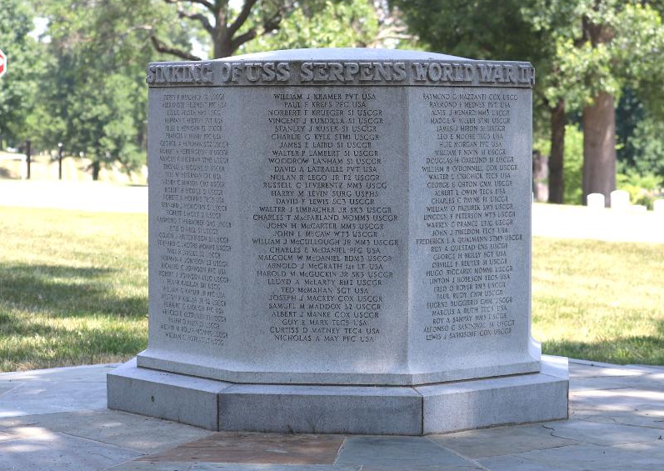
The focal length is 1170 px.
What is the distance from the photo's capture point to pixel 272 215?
6.89 meters

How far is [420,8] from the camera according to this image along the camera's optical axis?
33.1m

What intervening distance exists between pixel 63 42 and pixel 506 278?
139 feet

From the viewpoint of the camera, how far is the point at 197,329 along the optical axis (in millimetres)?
7213

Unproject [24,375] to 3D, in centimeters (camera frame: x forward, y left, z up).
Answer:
(849, 223, -102)

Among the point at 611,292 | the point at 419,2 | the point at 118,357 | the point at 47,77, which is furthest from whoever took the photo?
the point at 47,77

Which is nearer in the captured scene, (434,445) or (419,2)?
(434,445)

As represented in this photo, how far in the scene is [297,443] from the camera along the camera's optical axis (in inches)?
254

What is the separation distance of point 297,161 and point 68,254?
12.0 metres

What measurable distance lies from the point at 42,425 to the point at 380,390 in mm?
1968

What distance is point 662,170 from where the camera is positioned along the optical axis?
61187 mm

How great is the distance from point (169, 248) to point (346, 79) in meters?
1.58

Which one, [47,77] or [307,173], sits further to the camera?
[47,77]

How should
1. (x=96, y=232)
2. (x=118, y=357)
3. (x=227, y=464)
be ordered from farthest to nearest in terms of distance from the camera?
(x=96, y=232), (x=118, y=357), (x=227, y=464)

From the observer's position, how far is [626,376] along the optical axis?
343 inches

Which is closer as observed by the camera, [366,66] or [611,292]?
[366,66]

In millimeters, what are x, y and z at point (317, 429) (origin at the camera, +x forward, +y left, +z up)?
(6701, 86, -1115)

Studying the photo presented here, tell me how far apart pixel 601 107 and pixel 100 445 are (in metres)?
28.1

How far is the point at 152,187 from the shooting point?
7.39 m

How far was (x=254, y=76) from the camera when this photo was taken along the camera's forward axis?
6.82 meters

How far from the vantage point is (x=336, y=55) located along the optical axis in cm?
703

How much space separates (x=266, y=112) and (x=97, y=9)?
128ft

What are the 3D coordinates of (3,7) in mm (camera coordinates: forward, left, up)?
(73335, 20491, 14195)
